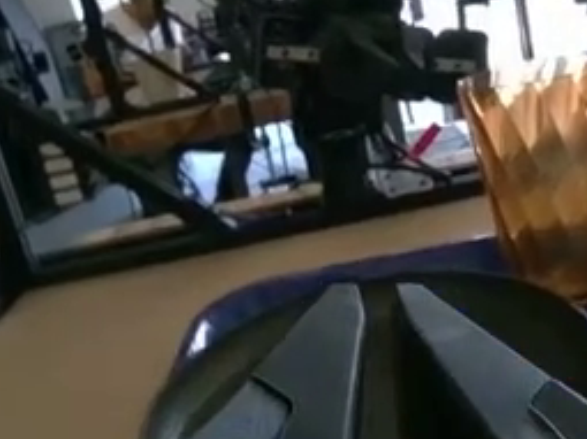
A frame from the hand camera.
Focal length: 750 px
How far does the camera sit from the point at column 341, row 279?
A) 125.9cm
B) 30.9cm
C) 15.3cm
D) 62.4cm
D
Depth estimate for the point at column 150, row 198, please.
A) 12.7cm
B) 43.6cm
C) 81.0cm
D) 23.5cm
C
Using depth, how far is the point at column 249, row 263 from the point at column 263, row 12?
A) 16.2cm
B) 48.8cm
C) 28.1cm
C
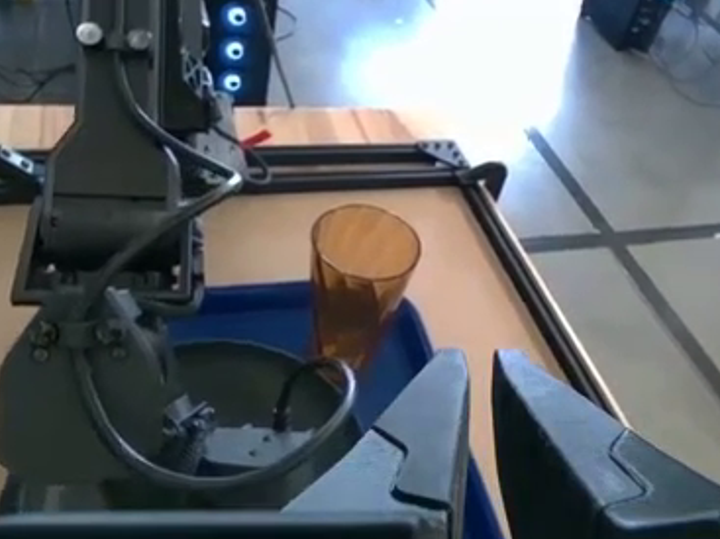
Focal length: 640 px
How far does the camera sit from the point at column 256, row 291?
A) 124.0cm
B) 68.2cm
B
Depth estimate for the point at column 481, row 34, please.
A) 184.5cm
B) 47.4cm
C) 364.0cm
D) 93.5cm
C
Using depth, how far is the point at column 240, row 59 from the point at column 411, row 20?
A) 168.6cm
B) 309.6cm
A
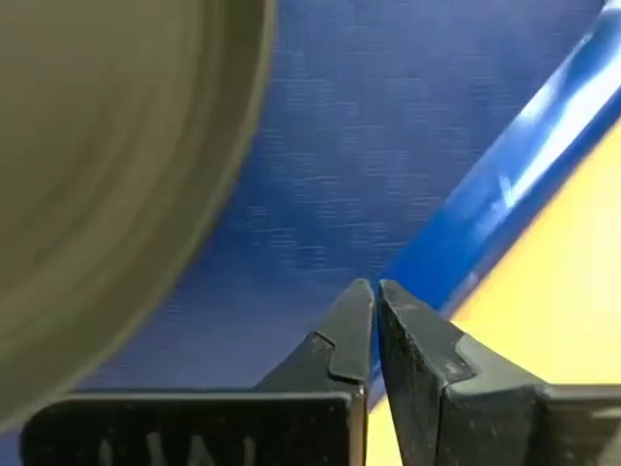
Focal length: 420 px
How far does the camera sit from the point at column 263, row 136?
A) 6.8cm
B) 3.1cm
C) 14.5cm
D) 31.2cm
C
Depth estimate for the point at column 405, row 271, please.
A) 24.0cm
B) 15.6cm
B
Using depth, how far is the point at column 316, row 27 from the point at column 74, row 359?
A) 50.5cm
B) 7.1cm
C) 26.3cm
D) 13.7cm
D
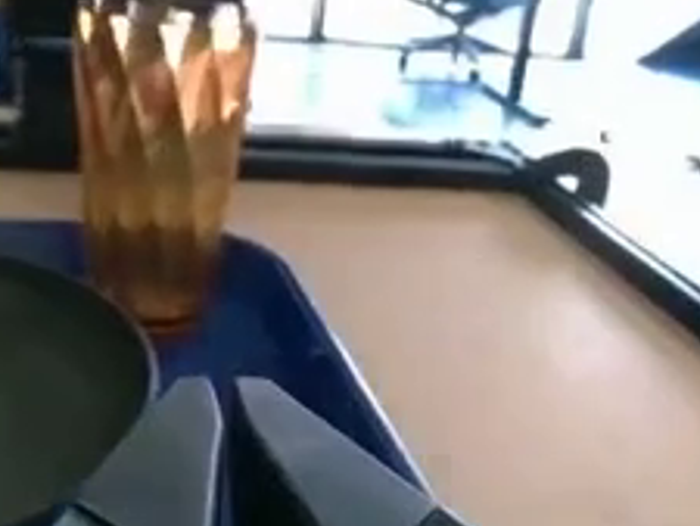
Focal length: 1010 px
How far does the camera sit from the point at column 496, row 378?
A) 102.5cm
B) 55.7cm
B
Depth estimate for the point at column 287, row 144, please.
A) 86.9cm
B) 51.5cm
A
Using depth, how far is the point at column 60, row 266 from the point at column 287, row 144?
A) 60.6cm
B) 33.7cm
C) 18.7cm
B
